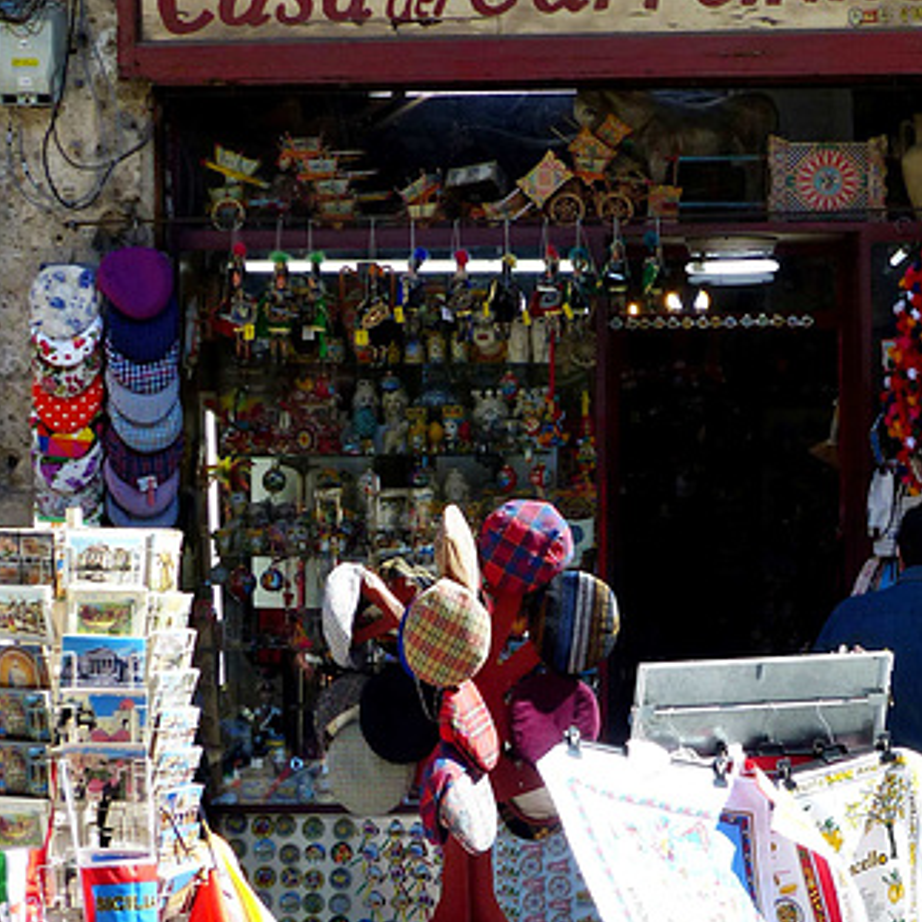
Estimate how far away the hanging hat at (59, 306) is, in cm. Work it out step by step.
Opposite edges: (63, 264), (63, 339)
Physical span ≈ 29.3 cm
Span in pixels = 339 - 264 = 75 px
Focal length ≈ 2350 px
Depth = focal length · physical span / span in pixels = 2350 · 29.3 / 75 = 918.1 cm
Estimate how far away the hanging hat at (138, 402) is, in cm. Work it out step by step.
Opposite edges: (107, 396), (179, 405)
Physical span ≈ 27.7 cm
Span in pixels = √((179 - 107)² + (405 - 396)²) = 73 px
Depth = focal length · physical span / span in pixels = 2350 · 27.7 / 73 = 891.7 cm
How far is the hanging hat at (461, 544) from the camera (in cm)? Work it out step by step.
Opposite edges: (455, 505), (469, 592)
Physical span ≈ 24.6 cm
Span in pixels = √((469 - 455)² + (592 - 505)²) = 88 px
Depth = focal length · physical span / span in pixels = 2350 · 24.6 / 88 = 656.9 cm
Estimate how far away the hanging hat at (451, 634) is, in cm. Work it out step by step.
Opposite edges: (445, 578), (445, 689)
Physical span ≈ 30.4 cm
Span in pixels = 689 - 578 = 111 px
Depth = focal length · physical span / span in pixels = 2350 · 30.4 / 111 = 643.6 cm
